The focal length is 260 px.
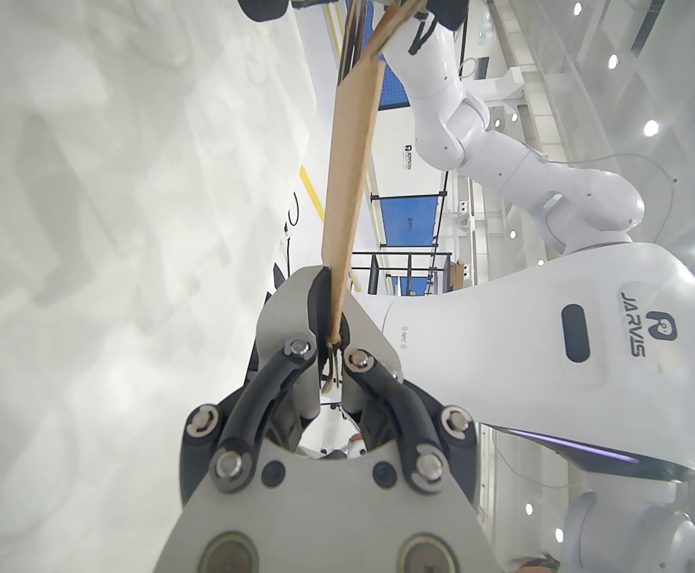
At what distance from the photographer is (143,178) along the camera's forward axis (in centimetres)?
19.7

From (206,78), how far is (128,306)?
23.5 cm

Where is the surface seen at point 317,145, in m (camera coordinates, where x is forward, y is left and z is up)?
(2.178, 0.122, 1.233)

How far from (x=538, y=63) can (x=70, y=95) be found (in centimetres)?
687.2

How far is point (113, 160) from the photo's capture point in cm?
17.3

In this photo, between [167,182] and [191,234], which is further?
[191,234]

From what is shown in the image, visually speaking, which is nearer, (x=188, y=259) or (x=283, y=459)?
(x=283, y=459)

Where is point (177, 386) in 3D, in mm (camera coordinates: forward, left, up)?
(238, 145, -89)

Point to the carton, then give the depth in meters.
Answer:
[351,164], 0.089 meters

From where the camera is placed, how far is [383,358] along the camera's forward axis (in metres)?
0.093

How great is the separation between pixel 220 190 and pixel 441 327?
1.214ft

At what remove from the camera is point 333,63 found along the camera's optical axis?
7.813 feet

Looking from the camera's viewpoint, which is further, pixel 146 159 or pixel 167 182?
pixel 167 182

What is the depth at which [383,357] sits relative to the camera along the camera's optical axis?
0.093 meters

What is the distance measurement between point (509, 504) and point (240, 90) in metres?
5.600

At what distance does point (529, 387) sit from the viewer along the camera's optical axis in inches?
12.23

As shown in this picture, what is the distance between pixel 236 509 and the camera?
5.0cm

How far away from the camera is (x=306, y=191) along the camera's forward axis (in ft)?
6.584
